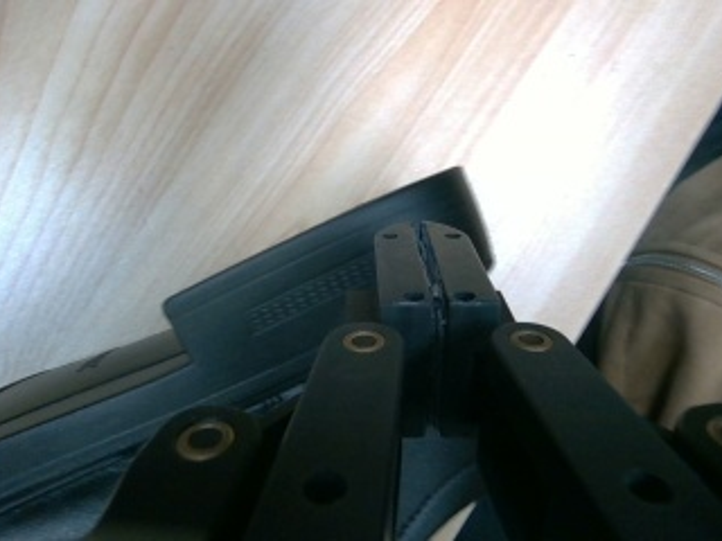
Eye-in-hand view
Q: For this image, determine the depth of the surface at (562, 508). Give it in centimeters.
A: 5.4 cm
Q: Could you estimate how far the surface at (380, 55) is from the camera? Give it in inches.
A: 7.7 in
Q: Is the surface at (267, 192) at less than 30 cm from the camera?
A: yes
